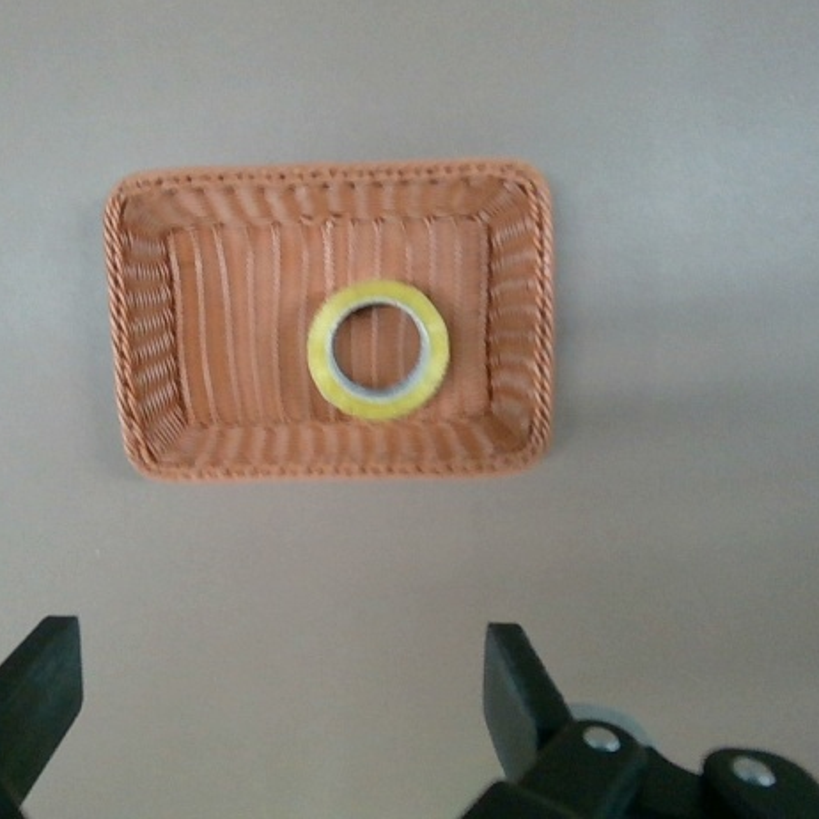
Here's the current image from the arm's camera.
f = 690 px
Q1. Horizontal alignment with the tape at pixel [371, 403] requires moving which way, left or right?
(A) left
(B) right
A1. (B) right

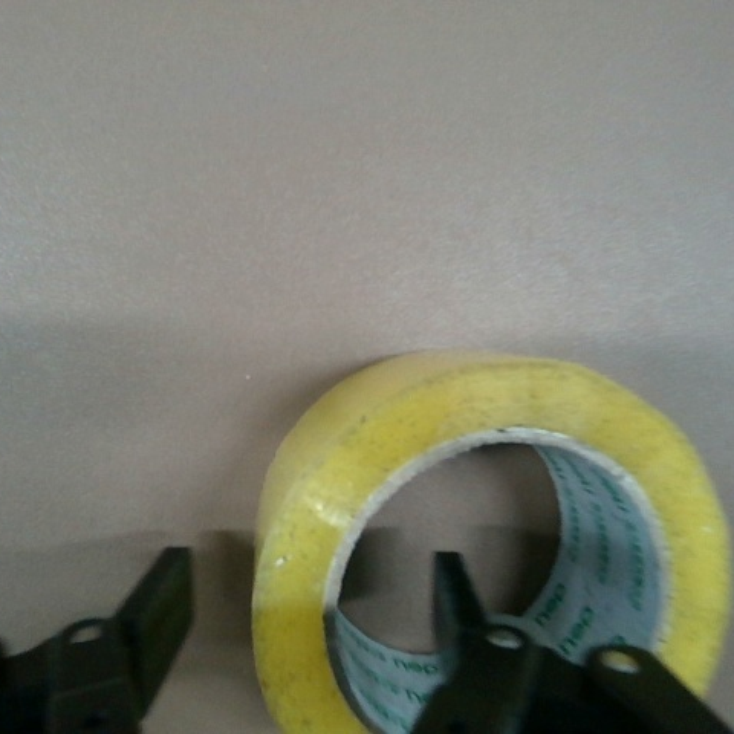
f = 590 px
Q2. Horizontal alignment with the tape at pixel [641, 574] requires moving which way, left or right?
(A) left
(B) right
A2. (B) right

